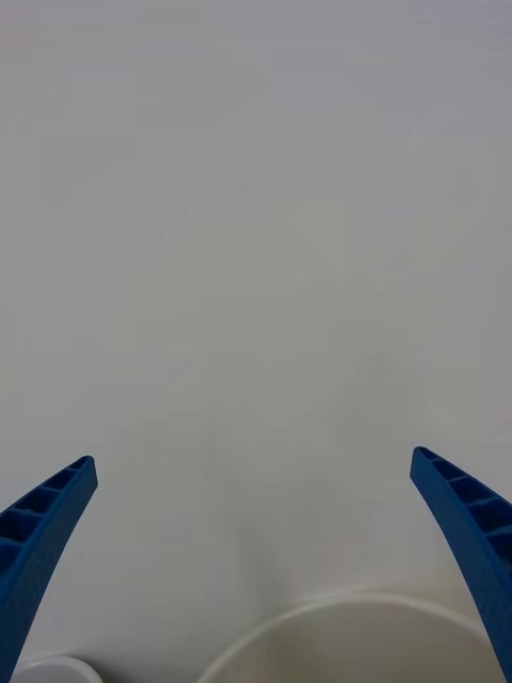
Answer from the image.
the spot at 454,393 observed depth ... 0.23 metres
real distance the spot at 454,393 to the spot at 259,628 ... 0.19 metres
camera depth of the spot at 469,649 ... 0.22 metres
the spot at 259,628 distance from viewpoint ... 0.26 metres
